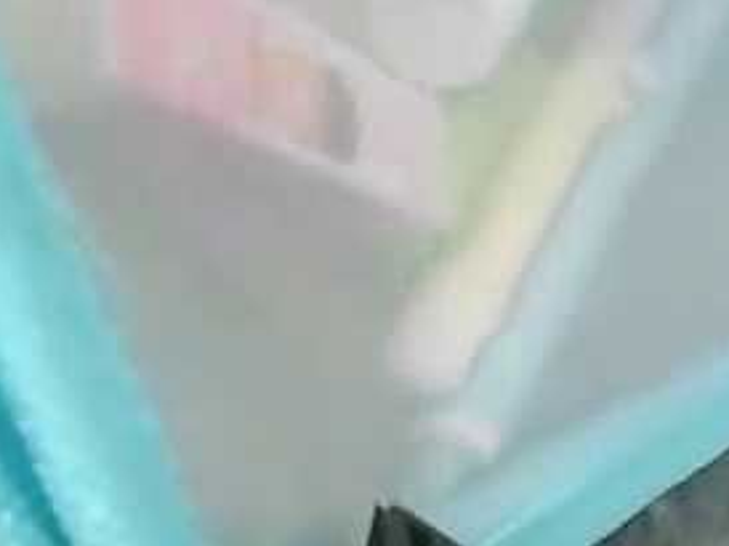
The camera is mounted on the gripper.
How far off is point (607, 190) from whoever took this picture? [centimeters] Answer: 21.7
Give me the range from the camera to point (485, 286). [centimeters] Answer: 19.9
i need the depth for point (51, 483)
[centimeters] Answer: 8.8
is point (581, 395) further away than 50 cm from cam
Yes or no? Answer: No
